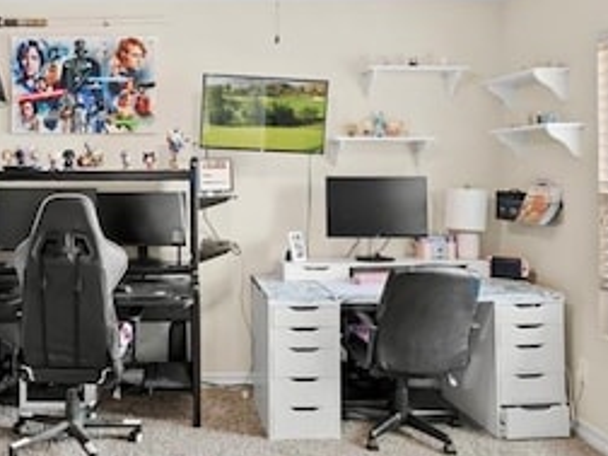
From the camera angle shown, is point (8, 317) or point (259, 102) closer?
point (8, 317)

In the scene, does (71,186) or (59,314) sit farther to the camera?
(71,186)

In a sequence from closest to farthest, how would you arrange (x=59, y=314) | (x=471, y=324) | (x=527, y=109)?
(x=59, y=314) → (x=471, y=324) → (x=527, y=109)

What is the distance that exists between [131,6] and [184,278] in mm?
1728

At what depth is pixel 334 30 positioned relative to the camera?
4.28 m

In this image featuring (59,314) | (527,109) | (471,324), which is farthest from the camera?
(527,109)

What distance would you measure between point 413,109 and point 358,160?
476 mm

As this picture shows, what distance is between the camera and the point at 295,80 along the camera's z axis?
167 inches

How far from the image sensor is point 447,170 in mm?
4451

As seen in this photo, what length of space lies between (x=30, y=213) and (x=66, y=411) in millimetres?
1186

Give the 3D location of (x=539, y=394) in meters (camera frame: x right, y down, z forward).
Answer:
(1.13, 0.81, 3.77)

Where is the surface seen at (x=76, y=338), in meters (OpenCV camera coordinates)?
(-1.04, 0.50, 2.97)

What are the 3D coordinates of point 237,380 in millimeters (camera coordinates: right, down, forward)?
(-452, 940, 4337)

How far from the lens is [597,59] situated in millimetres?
3501

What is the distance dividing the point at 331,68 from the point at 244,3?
689 mm

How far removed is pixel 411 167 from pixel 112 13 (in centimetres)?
213

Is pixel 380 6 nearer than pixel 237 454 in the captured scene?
No

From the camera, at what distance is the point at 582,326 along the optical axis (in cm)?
374

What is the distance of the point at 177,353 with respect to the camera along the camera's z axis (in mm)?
4235

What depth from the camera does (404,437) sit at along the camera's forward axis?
362 centimetres

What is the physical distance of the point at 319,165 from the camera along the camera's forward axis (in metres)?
4.33

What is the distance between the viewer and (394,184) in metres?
4.16

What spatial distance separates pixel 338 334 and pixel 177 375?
111cm
